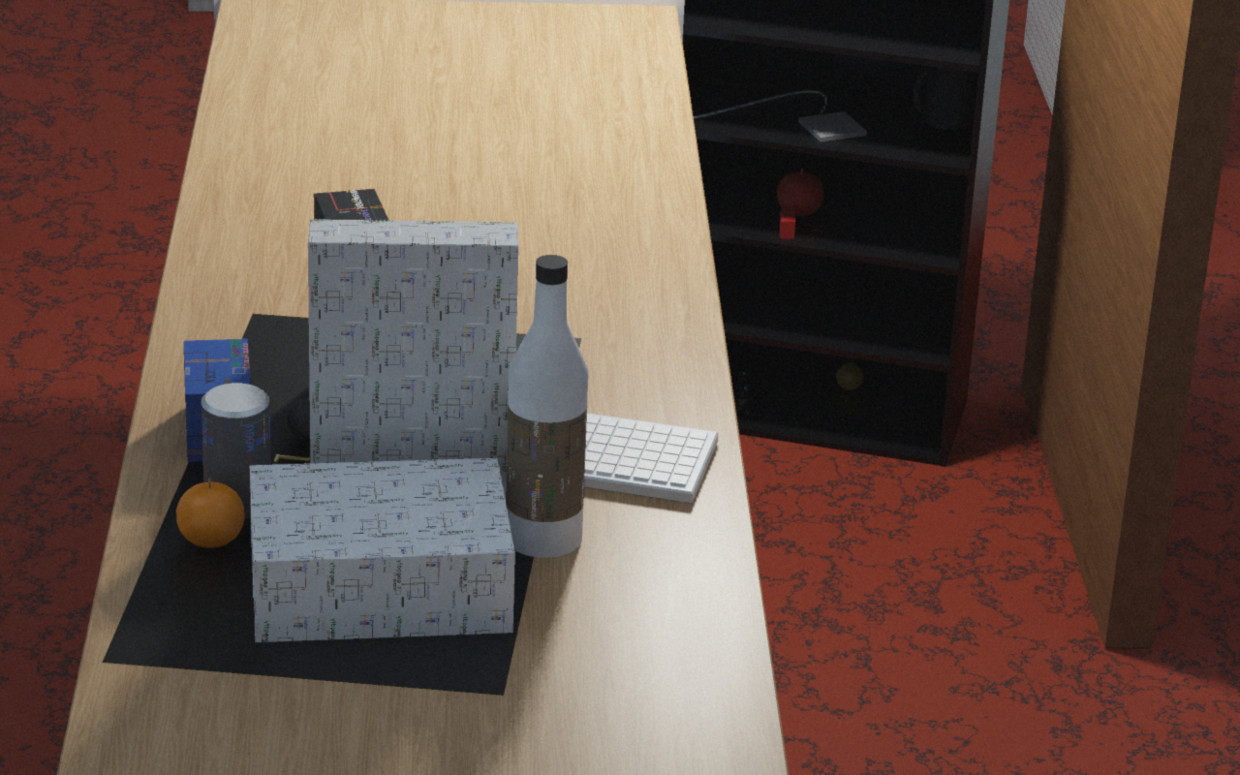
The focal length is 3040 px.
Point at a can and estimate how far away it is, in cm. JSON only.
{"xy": [235, 436], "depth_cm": 293.4}
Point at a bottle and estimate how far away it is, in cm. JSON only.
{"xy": [547, 424], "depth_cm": 287.4}
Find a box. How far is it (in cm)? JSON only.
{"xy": [381, 549], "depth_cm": 277.9}
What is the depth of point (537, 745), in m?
2.672
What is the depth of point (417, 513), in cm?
283.7
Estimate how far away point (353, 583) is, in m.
2.778
